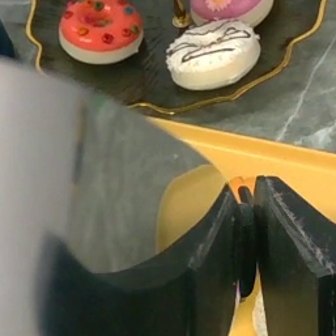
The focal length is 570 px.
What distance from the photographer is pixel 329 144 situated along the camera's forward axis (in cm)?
39.7

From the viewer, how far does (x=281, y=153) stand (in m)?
0.393

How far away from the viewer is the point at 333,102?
41.3cm

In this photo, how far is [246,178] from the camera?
39.3 centimetres

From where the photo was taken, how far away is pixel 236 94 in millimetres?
396

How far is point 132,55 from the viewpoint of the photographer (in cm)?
46.1

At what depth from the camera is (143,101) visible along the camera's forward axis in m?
0.433

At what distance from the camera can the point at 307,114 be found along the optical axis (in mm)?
413

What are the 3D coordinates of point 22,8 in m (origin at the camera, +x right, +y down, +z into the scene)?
(-0.133, -0.146, 0.510)

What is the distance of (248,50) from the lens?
15.64 inches
